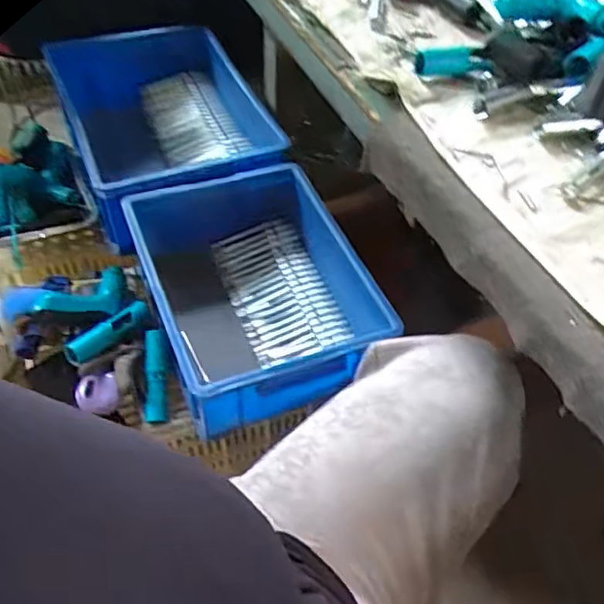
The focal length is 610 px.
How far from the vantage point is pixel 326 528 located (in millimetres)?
545

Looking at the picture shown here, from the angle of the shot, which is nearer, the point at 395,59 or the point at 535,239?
the point at 535,239

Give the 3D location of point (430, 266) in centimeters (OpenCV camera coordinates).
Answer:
(22.4, -6.2, 106.7)

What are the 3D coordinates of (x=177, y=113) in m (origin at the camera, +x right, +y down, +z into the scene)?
(-0.207, -0.313, 1.019)

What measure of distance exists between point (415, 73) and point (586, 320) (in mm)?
361

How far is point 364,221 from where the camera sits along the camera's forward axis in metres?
1.06

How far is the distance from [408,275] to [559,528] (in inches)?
19.16

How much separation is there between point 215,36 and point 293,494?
81.6 centimetres

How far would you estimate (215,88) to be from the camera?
1004 millimetres

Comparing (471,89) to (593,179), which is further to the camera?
(471,89)

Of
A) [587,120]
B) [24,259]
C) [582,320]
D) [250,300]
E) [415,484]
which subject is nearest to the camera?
[582,320]

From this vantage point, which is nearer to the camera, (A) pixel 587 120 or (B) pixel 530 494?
(A) pixel 587 120

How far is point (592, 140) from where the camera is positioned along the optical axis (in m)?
0.63

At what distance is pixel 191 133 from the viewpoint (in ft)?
3.26

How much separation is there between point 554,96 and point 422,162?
19.6 centimetres

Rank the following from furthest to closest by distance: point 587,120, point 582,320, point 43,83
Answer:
point 43,83
point 587,120
point 582,320

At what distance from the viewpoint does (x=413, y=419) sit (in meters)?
0.57

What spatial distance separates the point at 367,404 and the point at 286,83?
64.5 cm

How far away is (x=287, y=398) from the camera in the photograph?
0.72 m

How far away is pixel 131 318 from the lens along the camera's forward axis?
0.81 m

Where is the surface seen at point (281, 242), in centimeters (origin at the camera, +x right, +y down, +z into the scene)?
(-3.0, -8.8, 89.7)

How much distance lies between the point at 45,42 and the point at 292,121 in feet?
1.44

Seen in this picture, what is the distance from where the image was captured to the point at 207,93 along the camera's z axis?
1.01 meters
